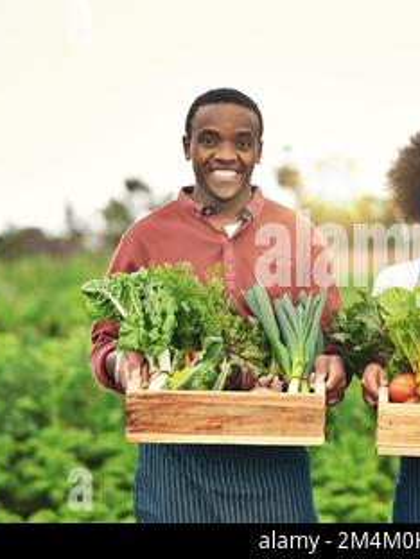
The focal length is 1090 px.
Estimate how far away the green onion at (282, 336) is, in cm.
335.2
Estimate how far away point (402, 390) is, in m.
3.258
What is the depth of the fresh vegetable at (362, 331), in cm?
340.0
